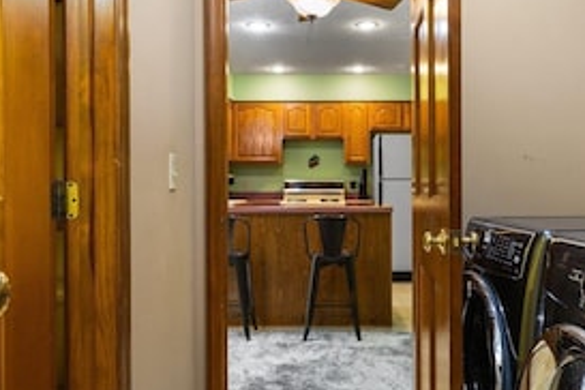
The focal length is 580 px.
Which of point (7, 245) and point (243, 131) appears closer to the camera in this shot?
point (7, 245)

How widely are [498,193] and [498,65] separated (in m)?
0.48

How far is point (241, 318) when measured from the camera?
172 inches

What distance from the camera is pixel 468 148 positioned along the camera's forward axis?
2.13 meters

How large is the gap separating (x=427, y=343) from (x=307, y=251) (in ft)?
8.59

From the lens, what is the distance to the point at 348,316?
430 cm

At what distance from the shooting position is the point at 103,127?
53.5 inches

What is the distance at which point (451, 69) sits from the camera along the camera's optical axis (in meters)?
1.35

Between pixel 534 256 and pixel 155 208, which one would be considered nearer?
pixel 534 256

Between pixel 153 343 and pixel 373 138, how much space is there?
5377 mm

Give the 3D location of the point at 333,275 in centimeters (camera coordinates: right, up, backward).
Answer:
(32, -61, -432)

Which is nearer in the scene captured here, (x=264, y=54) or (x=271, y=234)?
(x=271, y=234)

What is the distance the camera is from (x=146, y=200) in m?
1.60

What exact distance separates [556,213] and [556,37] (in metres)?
0.66

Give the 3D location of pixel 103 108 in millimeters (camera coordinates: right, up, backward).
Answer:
(-422, 196, -1363)

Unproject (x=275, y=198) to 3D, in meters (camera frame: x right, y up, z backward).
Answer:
(-0.18, -0.05, -7.04)

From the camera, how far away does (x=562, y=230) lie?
1.29 m

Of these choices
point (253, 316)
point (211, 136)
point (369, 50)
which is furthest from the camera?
point (369, 50)

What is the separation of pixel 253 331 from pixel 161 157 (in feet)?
9.01

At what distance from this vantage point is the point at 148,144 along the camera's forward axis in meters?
1.62

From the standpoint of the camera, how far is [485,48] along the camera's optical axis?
213cm

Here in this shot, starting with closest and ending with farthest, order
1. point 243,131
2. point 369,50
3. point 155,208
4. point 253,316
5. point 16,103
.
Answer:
point 16,103
point 155,208
point 253,316
point 369,50
point 243,131

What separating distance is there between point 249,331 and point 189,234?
222 centimetres
